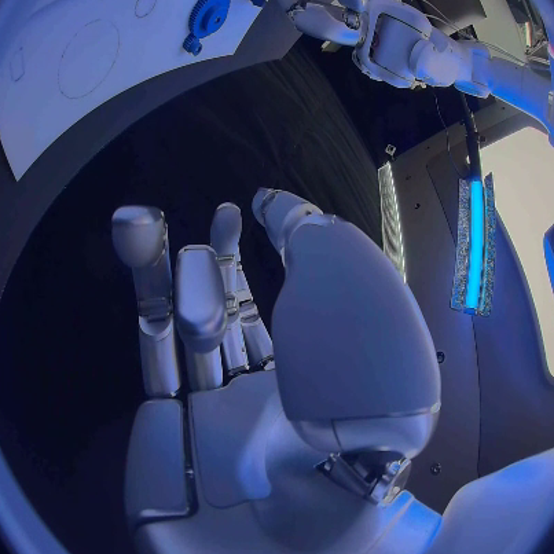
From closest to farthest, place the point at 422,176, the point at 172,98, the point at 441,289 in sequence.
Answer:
the point at 172,98, the point at 441,289, the point at 422,176

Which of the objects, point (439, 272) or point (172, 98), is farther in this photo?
point (439, 272)

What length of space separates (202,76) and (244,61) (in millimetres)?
158

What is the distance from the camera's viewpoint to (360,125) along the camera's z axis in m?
2.233

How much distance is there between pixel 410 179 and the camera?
75.69 inches

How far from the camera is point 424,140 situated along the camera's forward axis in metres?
1.887

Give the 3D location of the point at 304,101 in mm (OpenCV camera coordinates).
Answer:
(219, -1138, 1225)

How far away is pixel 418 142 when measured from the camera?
6.446 feet

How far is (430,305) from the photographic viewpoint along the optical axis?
1239 millimetres

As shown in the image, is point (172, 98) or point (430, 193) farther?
point (430, 193)

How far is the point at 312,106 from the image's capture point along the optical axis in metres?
1.304

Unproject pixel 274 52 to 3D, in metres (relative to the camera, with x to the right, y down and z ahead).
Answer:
(-0.014, -0.582, 0.429)

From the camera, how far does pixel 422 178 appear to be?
174.4cm

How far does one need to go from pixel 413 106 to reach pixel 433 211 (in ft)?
4.325

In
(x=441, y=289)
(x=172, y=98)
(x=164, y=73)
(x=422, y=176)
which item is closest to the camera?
(x=164, y=73)

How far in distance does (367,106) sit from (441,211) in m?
1.574

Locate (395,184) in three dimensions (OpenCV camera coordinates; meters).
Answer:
(1.647, -1.008, 2.139)

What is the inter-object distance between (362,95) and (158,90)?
282.6 cm

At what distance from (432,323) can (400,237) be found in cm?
90.4

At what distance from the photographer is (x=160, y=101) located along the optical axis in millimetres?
215

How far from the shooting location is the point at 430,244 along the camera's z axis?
141.9 centimetres

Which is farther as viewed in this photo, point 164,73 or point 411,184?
point 411,184

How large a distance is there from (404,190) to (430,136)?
89.2cm
